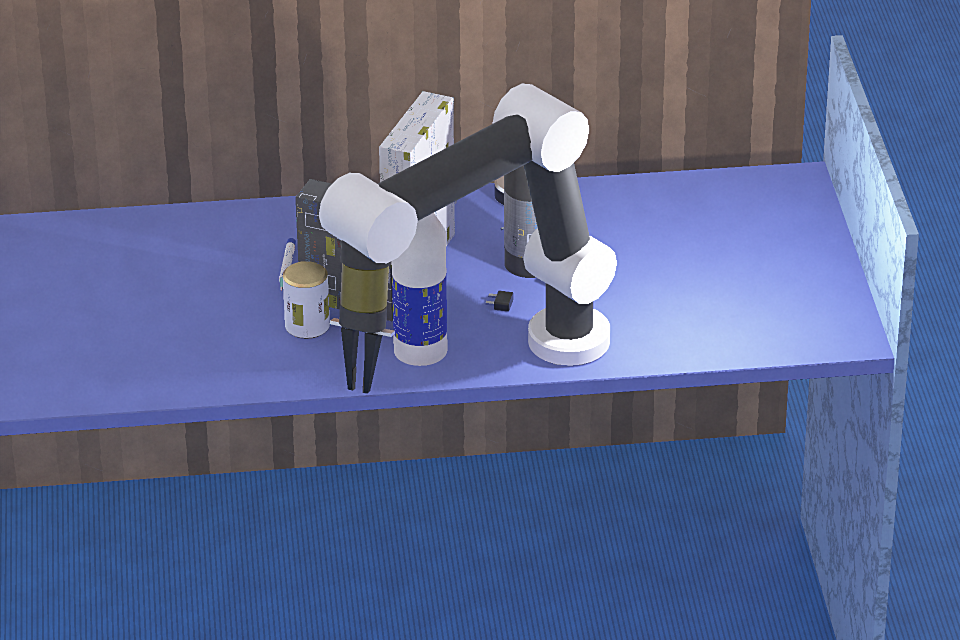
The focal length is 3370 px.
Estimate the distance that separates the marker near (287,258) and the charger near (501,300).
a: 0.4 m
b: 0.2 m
a: 0.4 m
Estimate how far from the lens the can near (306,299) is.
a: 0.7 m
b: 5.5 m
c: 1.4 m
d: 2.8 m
b: 5.5 m
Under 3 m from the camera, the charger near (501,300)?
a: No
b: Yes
a: No
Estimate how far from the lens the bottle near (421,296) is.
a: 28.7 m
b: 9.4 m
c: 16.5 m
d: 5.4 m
d: 5.4 m
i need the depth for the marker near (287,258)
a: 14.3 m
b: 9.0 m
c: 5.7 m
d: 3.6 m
c: 5.7 m
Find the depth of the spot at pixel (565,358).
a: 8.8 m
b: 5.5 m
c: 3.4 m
b: 5.5 m
